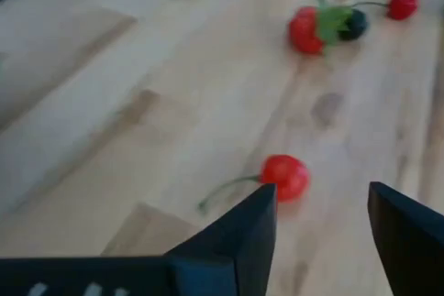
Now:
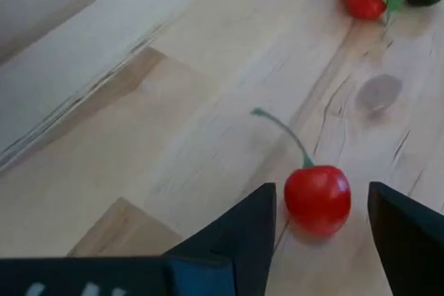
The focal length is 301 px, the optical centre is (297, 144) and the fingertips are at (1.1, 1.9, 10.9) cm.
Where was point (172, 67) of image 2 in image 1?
[165, 103]
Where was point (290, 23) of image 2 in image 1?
[254, 60]
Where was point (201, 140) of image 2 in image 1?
[196, 154]
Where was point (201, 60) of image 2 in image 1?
[187, 96]
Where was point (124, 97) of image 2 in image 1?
[130, 129]
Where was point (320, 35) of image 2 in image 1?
[279, 67]
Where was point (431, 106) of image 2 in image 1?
[366, 111]
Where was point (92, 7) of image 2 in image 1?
[92, 63]
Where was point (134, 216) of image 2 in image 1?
[153, 214]
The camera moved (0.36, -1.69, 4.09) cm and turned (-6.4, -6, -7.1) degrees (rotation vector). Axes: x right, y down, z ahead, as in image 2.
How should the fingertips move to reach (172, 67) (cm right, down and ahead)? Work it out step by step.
Same point in image 1: (165, 103)
Lens distortion: small
Without the rotation = (165, 103) rotated by (6.4, 6, 7.1) degrees = (206, 56)
Shift in x = 206 - 172 = 34 px
Pixels from centre = 206 - 297 = -91 px
Depth = (focal length * move right - pixels from centre * move ahead) / shift = (301 * 0.36 - (-91) * 4.09) / 34 = (108.36 - (-372.19)) / 34 = 480.55 / 34 = 14.1 cm
Right of the camera = (x - centre x) * depth / focal length = (172 - 297) * 14.1 / 301 = -5.9 cm
Down from the camera = (y - centre y) * depth / focal length = (67 - 144) * 14.1 / 301 = -3.6 cm
Offset = (right, down, depth) - fingertips = (-5.9, -3.6, 14.1) - (1.1, 1.9, 10.9) = (-7.0, -5.5, 3.2) cm
Between the fingers? no
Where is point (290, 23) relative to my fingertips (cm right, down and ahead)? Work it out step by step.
Same point in image 1: (254, 60)
Lens distortion: small
Without the rotation = (254, 60) rotated by (6.4, 6, 7.1) degrees = (298, 20)
Shift in x = 298 - 290 = 8 px, too small to triangulate
Estimated depth ≈ 15.7 cm
Right of the camera = (x - centre x) * depth / focal length = (290 - 297) * 15.7 / 301 = -0.4 cm
Down from the camera = (y - centre y) * depth / focal length = (23 - 144) * 15.7 / 301 = -6.3 cm
Offset = (right, down, depth) - fingertips = (-0.4, -6.3, 15.7) - (1.1, 1.9, 10.9) = (-1.5, -8.2, 4.8) cm
Between the fingers? no
